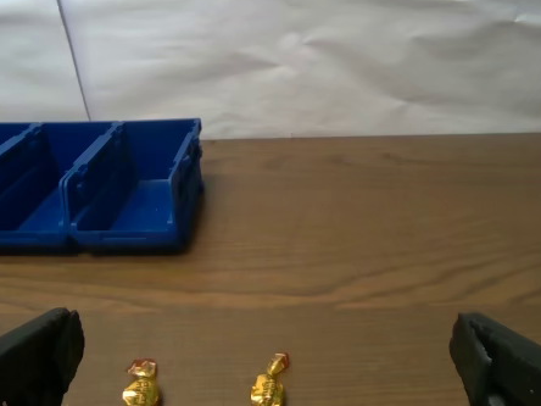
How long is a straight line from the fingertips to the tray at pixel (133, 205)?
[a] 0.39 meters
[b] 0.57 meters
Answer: [a] 0.39 meters
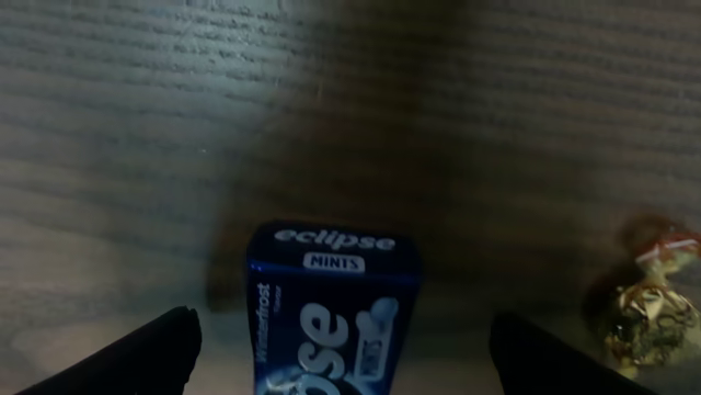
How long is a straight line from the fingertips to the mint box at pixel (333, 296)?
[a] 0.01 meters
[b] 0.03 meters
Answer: [b] 0.03 meters
